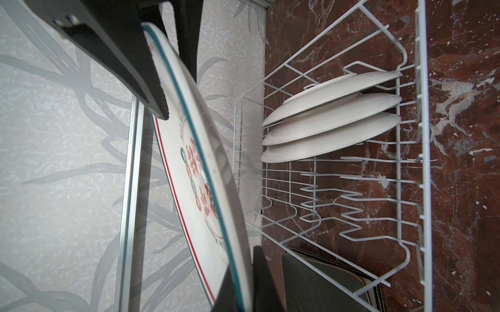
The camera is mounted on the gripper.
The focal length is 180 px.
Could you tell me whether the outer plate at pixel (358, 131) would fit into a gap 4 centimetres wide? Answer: yep
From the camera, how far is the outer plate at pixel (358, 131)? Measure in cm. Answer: 18.5
